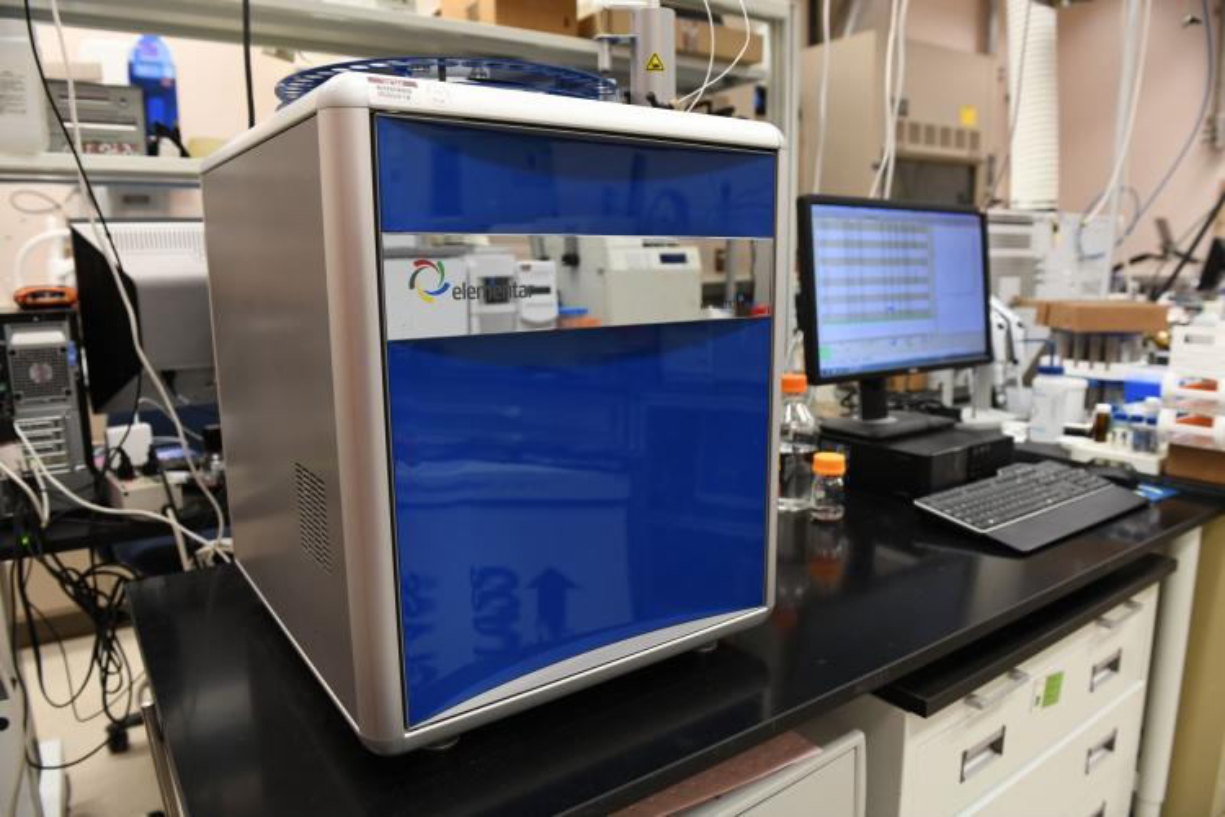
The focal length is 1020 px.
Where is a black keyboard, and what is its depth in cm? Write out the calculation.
Location: (1033, 504)
Endpoints: (915, 504), (1144, 499)
Size in pixels = √((1144 - 915)² + (504 - 499)²) = 229 px
Real size ≈ 39.1 cm
Distance = focal length × real size / size in pixels = 1020 × 39.1 / 229 = 174.2 cm
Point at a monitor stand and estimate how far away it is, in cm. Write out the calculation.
Location: (882, 417)
Endpoints: (822, 420), (954, 422)
Size in pixels = √((954 - 822)² + (422 - 420)²) = 132 px
Real size ≈ 25.4 cm
Distance = focal length × real size / size in pixels = 1020 × 25.4 / 132 = 196.3 cm
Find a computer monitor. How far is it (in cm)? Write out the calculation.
Location: (890, 299)
Endpoints: (884, 437), (894, 203)
Size in pixels = √((894 - 884)² + (437 - 203)²) = 234 px
Real size ≈ 43.2 cm
Distance = focal length × real size / size in pixels = 1020 × 43.2 / 234 = 188.3 cm
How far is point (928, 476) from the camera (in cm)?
179.4
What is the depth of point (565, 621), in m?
1.13
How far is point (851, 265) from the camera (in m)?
1.80
